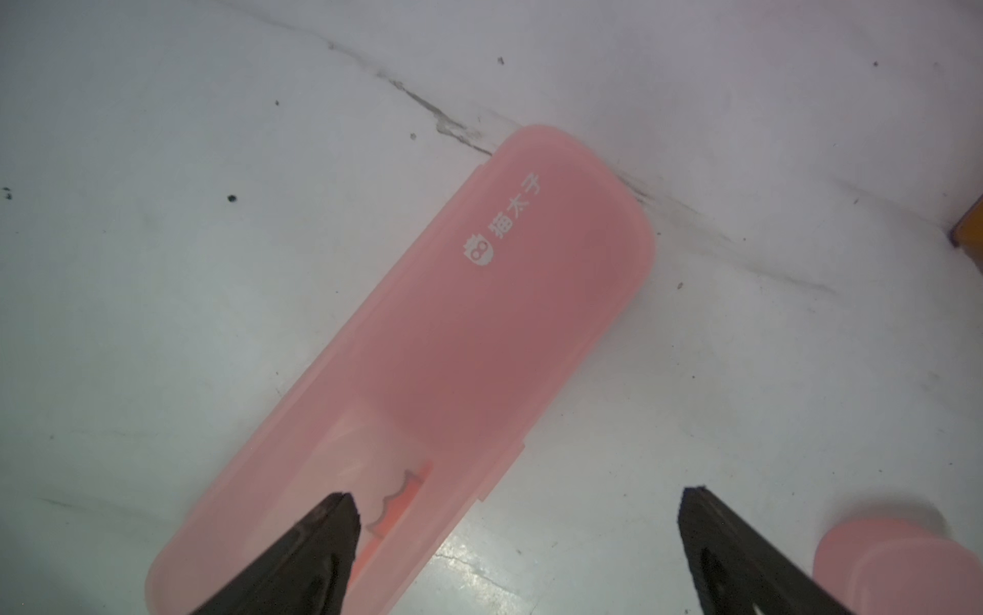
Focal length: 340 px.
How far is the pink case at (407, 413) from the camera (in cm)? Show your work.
Real span ≈ 8.5 cm
Edge pixels: (327, 346), (494, 487)
Span in pixels = √((494 - 327)² + (487 - 346)²) = 219 px
Depth = focal length × real span / span in pixels = 340 × 8.5 / 219 = 13.2 cm
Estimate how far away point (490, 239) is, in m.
0.139
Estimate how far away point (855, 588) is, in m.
0.169
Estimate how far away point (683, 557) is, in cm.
15.6
